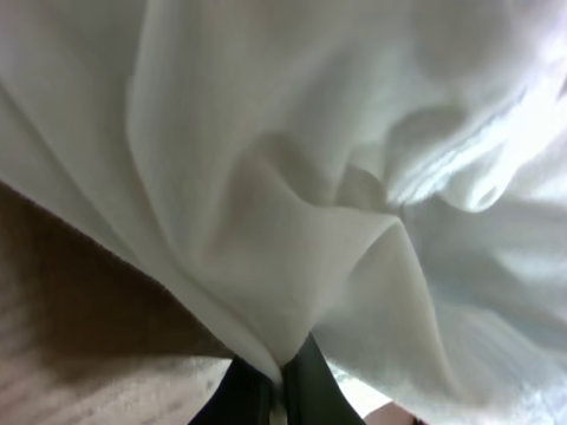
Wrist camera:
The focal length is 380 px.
What distance separates the point at [78, 74] from the camera in millimeters?

70 millimeters

Work out how far the point at [380, 57] is from the camera's viewpoint. Measure in millimeters.

86 millimeters

i need the depth for the point at [267, 379]
Measure in millimeters.

66 millimeters

